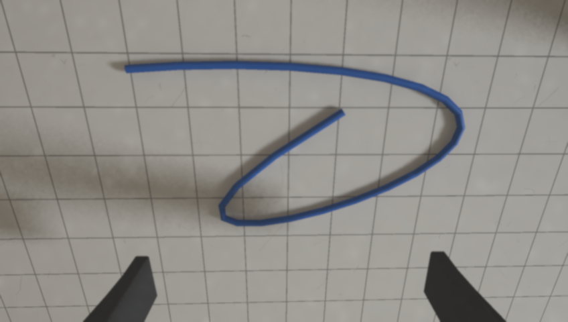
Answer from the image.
### Which is at less depth: the point at (98, 56) or the point at (208, 314)? Answer in a sentence.
That would be the point at (98, 56).

### What distance separates the point at (153, 118) from the camera? Answer in a sentence.
It's roughly 12.9 centimetres from the lens.

### How far into the scene is the point at (171, 22), counting from the camera? Answer in a sentence.
That's 11.6 centimetres.

### How far is the point at (307, 319) beyond the point at (30, 130) as seen from the camera? Tell me briefly.
4.3 centimetres more distance.

